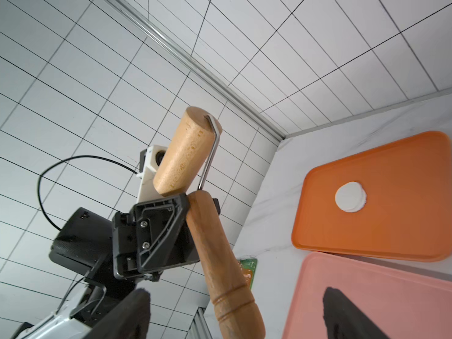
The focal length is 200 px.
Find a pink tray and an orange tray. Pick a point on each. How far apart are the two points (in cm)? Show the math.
Pink tray: pixel (450, 323), depth ≈ 25.5 cm
Orange tray: pixel (403, 225), depth ≈ 34.9 cm
Gap across the image ≈ 9.8 cm
Depth gap = 34.9 - 25.5 = 9.4 cm
Straight-line distance = √(gap across the image² + depth gap²) = √(9.8² + 9.4²) = 13.6 cm
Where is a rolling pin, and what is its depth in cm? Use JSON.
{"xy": [176, 178], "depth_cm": 18.0}
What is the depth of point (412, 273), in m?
0.308
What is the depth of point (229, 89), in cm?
80.7
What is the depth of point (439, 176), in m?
0.339
